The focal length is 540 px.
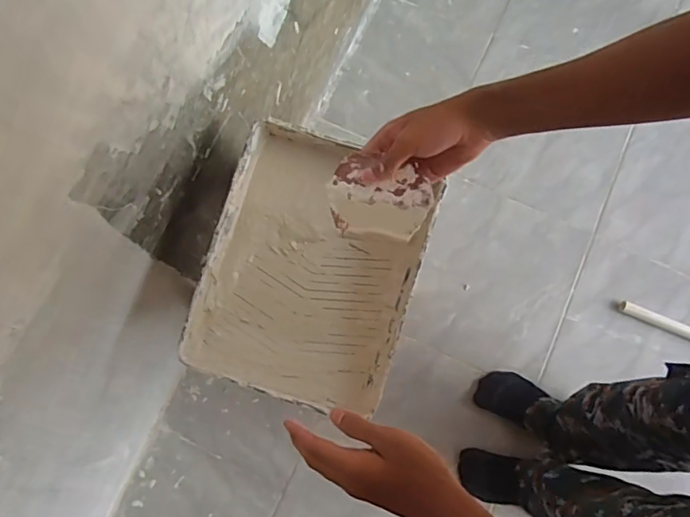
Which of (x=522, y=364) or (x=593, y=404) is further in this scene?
(x=522, y=364)

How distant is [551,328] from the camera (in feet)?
3.923

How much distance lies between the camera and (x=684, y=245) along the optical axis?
48.57 inches

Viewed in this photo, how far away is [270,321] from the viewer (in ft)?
2.456

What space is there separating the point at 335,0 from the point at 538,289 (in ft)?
2.431

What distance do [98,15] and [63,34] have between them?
42mm

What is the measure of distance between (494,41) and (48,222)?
119.1 cm

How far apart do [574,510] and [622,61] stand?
641mm

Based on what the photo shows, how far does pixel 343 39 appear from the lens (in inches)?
48.43

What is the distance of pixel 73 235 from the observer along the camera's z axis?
56.1 centimetres

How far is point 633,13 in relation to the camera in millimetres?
1336

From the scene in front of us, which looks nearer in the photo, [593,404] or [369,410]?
[369,410]

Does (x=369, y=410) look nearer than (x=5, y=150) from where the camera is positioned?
No

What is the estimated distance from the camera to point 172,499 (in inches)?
42.81

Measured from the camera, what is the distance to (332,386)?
2.416 feet

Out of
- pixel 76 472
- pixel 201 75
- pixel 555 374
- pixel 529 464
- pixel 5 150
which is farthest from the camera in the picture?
pixel 555 374

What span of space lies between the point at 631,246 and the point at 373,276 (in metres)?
0.767

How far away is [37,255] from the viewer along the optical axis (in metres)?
0.521

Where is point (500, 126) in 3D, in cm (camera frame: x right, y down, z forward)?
(13.7, -11.6, 48.4)

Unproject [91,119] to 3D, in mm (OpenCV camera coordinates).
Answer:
(-239, -130, 498)

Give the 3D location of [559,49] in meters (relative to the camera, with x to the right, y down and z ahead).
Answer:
(0.522, -0.509, 1.345)

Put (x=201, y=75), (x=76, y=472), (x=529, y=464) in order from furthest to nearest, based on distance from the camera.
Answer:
(x=529, y=464) → (x=76, y=472) → (x=201, y=75)

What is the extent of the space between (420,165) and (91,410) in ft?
2.119
